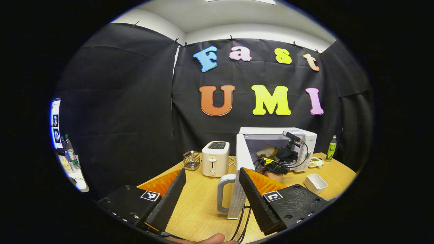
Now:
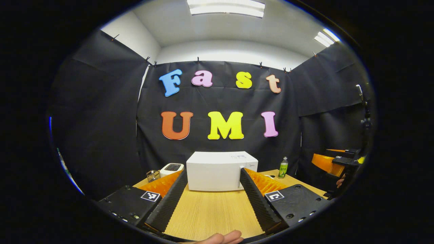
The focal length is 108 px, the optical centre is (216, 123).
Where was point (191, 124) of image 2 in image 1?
[233, 97]
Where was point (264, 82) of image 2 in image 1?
[303, 60]
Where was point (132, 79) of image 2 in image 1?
[163, 57]
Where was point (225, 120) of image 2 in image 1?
[271, 93]
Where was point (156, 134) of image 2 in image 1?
[194, 110]
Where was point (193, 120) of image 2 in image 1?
[235, 94]
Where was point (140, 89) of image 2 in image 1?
[173, 67]
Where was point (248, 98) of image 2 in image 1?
[290, 73]
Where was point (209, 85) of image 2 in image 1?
[249, 59]
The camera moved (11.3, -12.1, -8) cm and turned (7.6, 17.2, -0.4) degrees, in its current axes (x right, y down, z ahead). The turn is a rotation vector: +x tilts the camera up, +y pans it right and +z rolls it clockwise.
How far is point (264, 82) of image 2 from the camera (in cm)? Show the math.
Same point in image 1: (303, 60)
Lens distortion: too large to triangulate
Depth ≈ 106.5 cm
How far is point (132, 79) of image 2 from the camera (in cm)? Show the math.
Same point in image 1: (163, 57)
Lens distortion: too large to triangulate
Depth ≈ 73.6 cm
